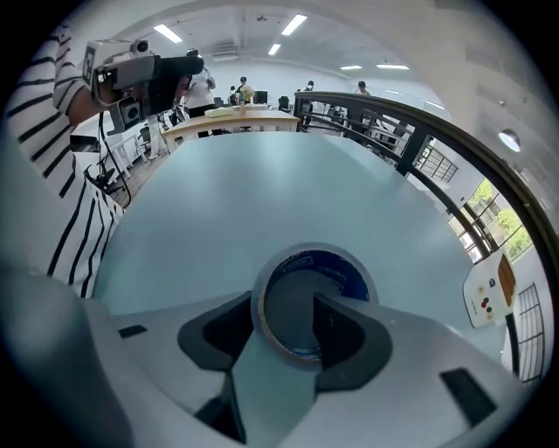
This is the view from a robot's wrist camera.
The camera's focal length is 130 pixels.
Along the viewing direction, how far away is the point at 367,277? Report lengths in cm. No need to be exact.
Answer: About 10 cm from the camera.
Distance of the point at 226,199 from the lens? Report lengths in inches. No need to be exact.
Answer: It's about 8 in away.
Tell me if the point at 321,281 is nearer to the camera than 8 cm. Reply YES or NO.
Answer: NO
